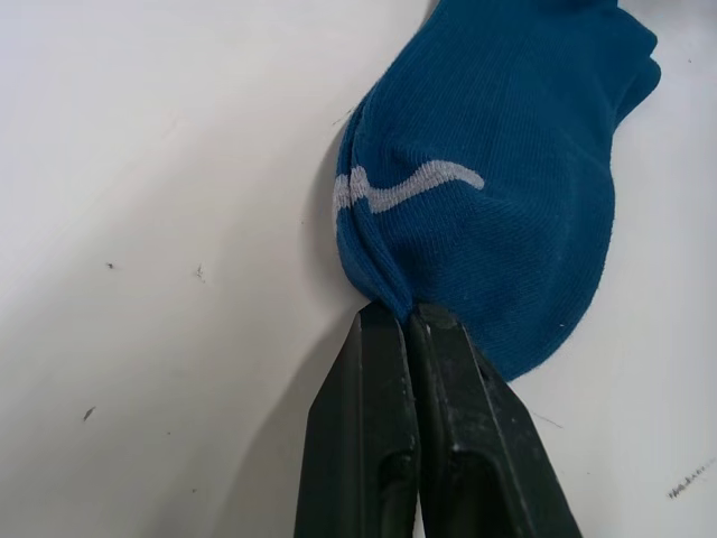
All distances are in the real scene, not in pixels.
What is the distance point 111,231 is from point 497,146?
0.097 m

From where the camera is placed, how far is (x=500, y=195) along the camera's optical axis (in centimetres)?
11.1

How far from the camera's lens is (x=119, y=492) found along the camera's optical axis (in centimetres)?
7.8

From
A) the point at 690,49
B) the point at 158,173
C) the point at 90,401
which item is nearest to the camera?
the point at 90,401

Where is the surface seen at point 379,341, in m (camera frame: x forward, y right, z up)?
(0.075, 0.004, -0.013)

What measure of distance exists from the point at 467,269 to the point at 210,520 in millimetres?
70

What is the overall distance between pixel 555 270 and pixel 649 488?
55 mm

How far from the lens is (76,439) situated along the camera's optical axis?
3.14 inches

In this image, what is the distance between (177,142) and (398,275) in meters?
0.064

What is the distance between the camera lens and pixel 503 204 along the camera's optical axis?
0.106 m

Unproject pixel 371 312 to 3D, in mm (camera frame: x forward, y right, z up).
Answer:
(85, 3, -9)

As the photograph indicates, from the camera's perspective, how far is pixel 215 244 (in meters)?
0.101

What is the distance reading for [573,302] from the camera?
108 millimetres

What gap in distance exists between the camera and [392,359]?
0.234 feet

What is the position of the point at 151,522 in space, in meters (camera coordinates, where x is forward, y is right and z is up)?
(0.077, -0.035, -0.044)

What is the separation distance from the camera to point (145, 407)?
8.5 centimetres

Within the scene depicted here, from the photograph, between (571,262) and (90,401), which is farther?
(571,262)

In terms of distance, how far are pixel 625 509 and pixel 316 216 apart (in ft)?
0.322

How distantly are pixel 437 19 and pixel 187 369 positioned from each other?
0.127 metres

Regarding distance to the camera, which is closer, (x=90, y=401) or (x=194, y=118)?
(x=90, y=401)

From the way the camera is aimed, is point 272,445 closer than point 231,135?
Yes

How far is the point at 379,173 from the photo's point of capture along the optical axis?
10.3 cm

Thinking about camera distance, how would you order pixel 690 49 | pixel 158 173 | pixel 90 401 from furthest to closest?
pixel 690 49
pixel 158 173
pixel 90 401
